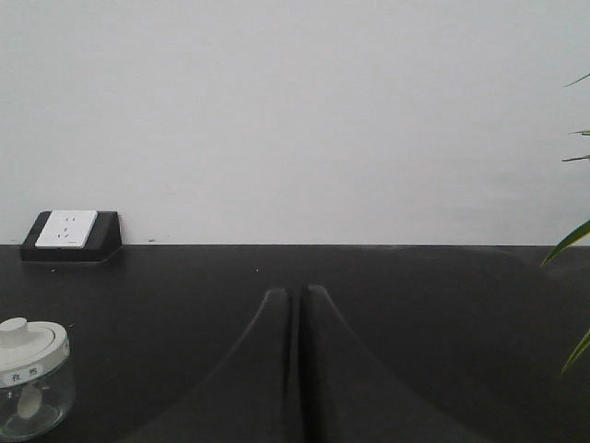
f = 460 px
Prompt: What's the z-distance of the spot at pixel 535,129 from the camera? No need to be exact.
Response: 83 cm

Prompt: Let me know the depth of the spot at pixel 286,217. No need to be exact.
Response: 89 cm

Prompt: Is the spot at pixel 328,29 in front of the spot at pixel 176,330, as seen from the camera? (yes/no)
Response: No

